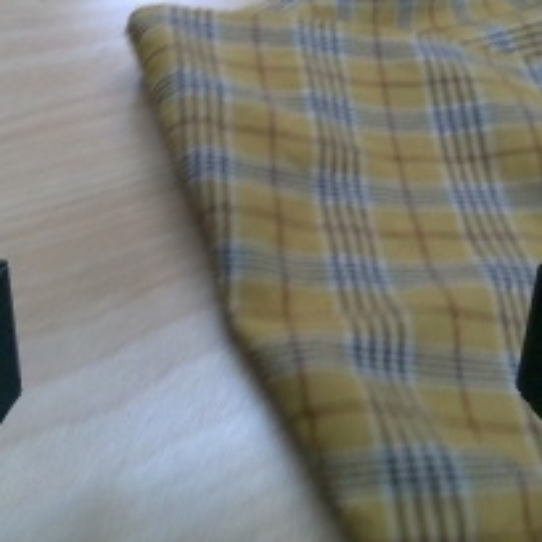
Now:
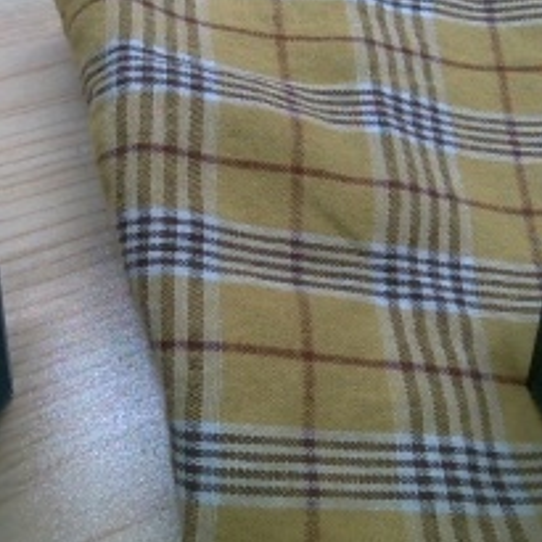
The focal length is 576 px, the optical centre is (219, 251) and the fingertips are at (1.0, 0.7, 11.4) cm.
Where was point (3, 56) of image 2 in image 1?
[98, 83]
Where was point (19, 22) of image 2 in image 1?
[106, 63]
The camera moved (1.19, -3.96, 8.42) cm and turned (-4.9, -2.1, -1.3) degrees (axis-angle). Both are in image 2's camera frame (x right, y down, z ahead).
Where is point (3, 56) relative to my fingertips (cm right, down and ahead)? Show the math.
Same point in image 1: (98, 83)
Lens distortion: small
Corrected for the turn = (98, 83) rotated by (4.9, 2.1, 1.3) degrees = (121, 27)
Parallax in x = 121 - 3 = 118 px
Pixels from centre = 121 - 219 = -98 px
Depth = (focal length × move right - pixels from centre × move ahead) / parallax = (576 × 1.19 - (-98) × 8.42) / 118 = (685.44 - (-825.16)) / 118 = 1510.6 / 118 = 12.8 cm
Right of the camera = (x - centre x) × depth / focal length = (3 - 219) × 12.8 / 576 = -4.8 cm
Down from the camera = (y - centre y) × depth / focal length = (56 - 251) × 12.8 / 576 = -4.3 cm
Offset = (right, down, depth) - fingertips = (-4.8, -4.3, 12.8) - (1.0, 0.7, 11.4) = (-5.8, -5.0, 1.4) cm
Is that point where the fingertips would close? no
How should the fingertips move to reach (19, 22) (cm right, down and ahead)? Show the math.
Same point in image 1: (106, 63)
Lens distortion: small
Corrected for the turn = (106, 63) rotated by (4.9, 2.1, 1.3) degrees = (129, 6)
Parallax in x = 129 - 19 = 110 px
Pixels from centre = 129 - 219 = -90 px
Depth = (focal length × move right - pixels from centre × move ahead) / parallax = (576 × 1.19 - (-90) × 8.42) / 110 = (685.44 - (-757.8)) / 110 = 1443.24 / 110 = 13.1 cm
Right of the camera = (x - centre x) × depth / focal length = (19 - 219) × 13.1 / 576 = -4.5 cm
Down from the camera = (y - centre y) × depth / focal length = (22 - 251) × 13.1 / 576 = -5.2 cm
Offset = (right, down, depth) - fingertips = (-4.5, -5.2, 13.1) - (1.0, 0.7, 11.4) = (-5.5, -5.9, 1.7) cm
Is that point where the fingertips would close? no
